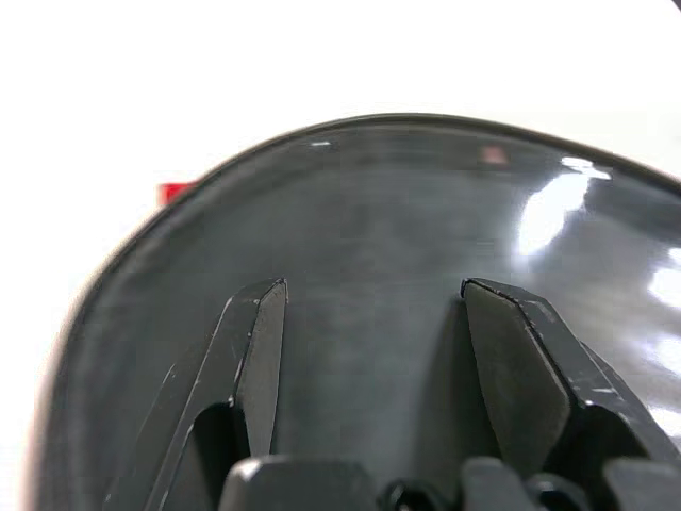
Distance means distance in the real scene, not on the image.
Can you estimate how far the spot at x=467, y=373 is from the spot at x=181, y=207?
Around 0.10 m.
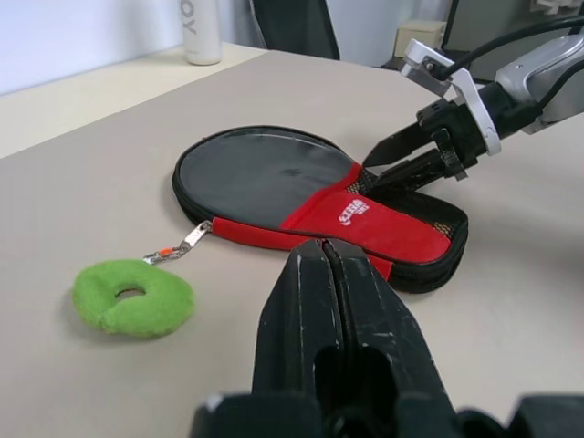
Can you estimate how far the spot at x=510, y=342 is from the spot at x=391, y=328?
Around 0.22 m.
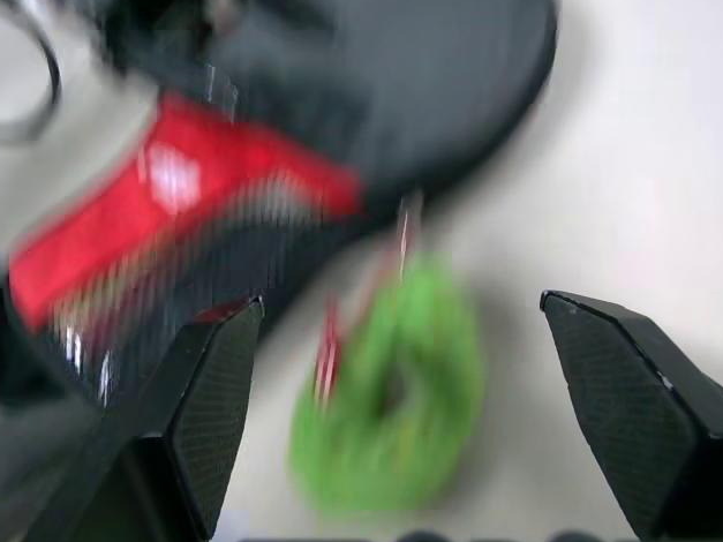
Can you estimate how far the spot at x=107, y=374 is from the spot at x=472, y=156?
Around 0.17 m.
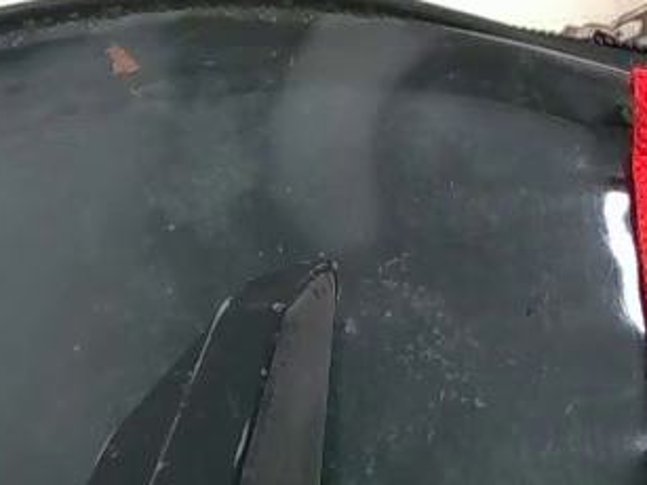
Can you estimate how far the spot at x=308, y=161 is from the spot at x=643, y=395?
Around 0.06 m.
